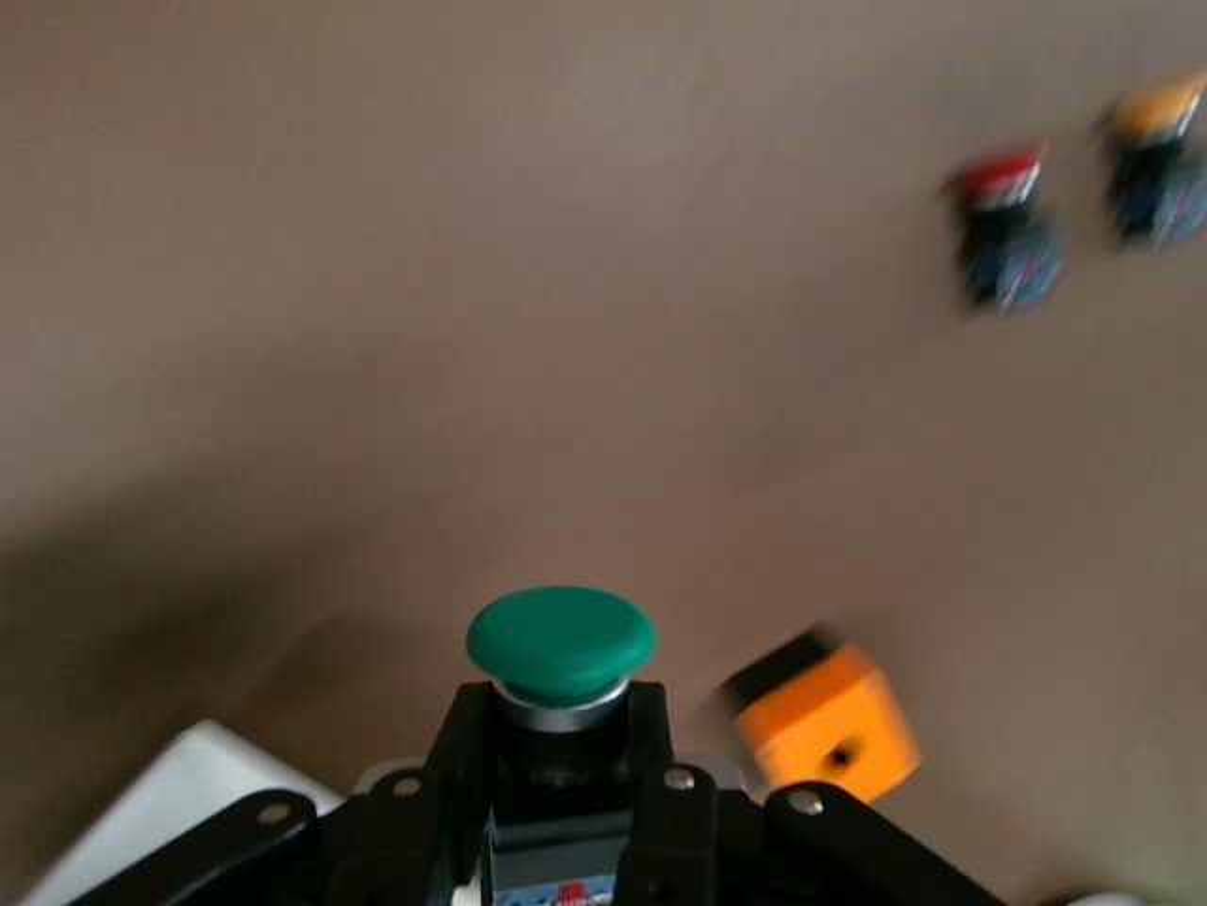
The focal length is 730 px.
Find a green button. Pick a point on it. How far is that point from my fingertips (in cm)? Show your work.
Where the fingertips would meet: pixel (559, 721), depth ≈ 16.4 cm
Green button: pixel (559, 642), depth ≈ 14.5 cm
Ahead = object depth - fingertip depth = 14.5 - 16.4 = -1.9 cm
Right of the fingertips ≈ 0.1 cm
Down from the fingertips ≈ -2.3 cm
Total distance = √(ahead² + right² + down²) = √((-1.9)² + 0.1² + (-2.3)²) = 3.0 cm
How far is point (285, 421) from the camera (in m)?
0.356
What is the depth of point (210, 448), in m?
0.352
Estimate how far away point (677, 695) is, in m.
0.448
